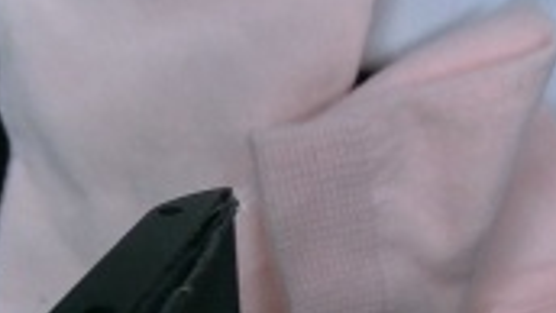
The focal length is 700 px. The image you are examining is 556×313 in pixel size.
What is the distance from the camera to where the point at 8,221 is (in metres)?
0.159

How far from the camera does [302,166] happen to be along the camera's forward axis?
11.7cm

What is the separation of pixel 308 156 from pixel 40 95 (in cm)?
6.4

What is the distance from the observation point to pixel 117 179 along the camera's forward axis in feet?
0.472

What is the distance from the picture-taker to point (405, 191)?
12.0 centimetres

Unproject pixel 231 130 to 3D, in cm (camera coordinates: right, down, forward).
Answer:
(-0.8, -0.5, 13.8)

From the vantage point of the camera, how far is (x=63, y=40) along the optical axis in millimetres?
153

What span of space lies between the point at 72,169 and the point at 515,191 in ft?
0.302

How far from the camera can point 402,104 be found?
11.9 cm

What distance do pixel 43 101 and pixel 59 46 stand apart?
12 mm

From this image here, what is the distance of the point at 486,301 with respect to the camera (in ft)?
0.469

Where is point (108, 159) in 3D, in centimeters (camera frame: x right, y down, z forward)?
(-3.2, 0.1, 14.5)

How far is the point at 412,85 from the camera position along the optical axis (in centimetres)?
12.0

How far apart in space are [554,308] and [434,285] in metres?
0.041

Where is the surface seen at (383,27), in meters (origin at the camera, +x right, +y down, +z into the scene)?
(0.022, -0.026, 0.141)

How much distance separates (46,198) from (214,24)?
0.051 meters

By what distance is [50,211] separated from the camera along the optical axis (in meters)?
0.155
